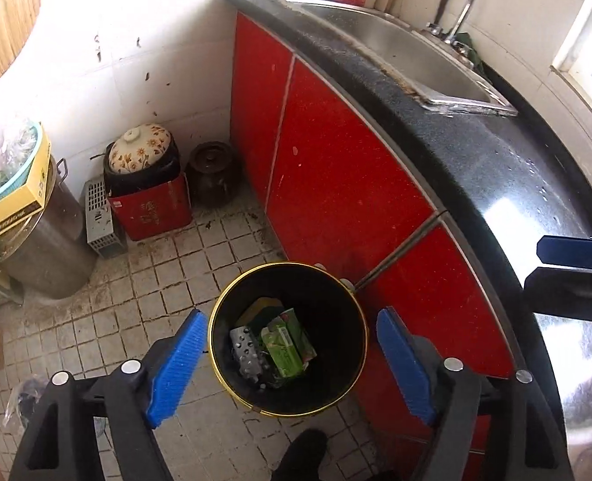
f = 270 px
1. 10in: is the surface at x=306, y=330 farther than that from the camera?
Yes
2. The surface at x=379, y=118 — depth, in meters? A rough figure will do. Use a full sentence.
The z-distance from the camera to the surface at x=379, y=118 is 0.26m.
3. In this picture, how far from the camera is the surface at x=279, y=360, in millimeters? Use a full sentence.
In camera coordinates, the surface at x=279, y=360 has a depth of 488mm.
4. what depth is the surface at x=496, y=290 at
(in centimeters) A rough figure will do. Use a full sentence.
The z-distance from the camera to the surface at x=496, y=290 is 19cm.
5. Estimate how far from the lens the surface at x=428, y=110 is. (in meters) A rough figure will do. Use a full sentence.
The surface at x=428, y=110 is at a depth of 0.26m.
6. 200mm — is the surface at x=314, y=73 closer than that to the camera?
No
